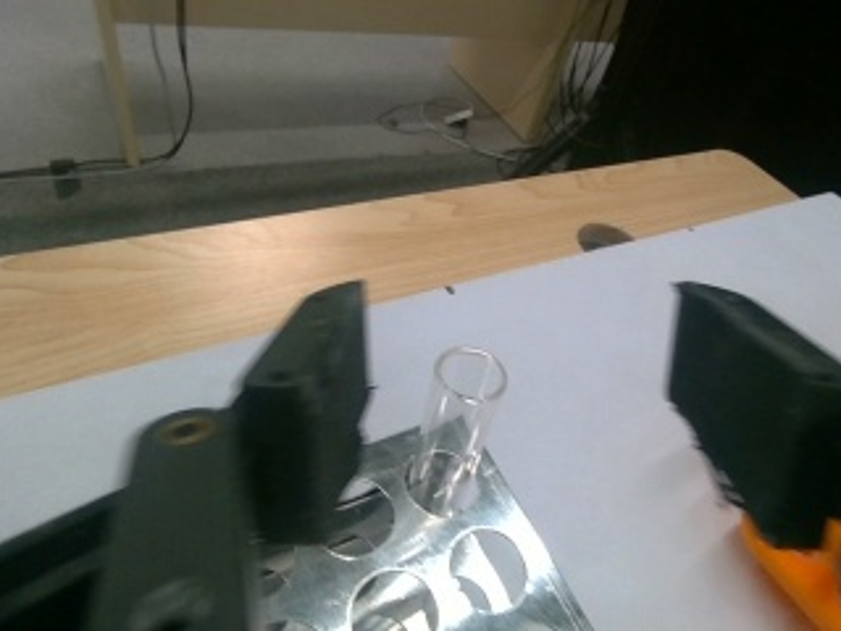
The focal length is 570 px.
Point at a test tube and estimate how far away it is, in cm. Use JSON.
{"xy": [469, 374], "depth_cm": 12.2}
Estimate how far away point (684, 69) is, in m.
1.235
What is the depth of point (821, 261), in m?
0.408
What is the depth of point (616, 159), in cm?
140.9
